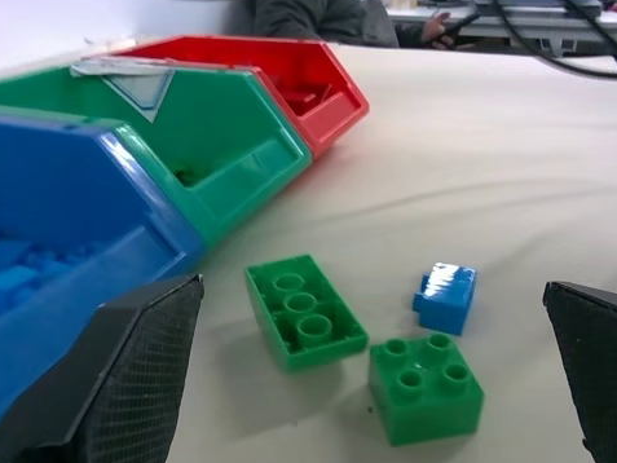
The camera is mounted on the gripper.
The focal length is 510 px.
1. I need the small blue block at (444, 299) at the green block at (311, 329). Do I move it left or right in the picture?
left
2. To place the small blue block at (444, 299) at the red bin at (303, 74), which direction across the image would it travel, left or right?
left
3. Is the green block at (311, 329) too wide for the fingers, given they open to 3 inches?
No.
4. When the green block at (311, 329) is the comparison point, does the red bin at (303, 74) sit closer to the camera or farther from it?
farther
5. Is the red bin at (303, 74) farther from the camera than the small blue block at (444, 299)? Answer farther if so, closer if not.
farther
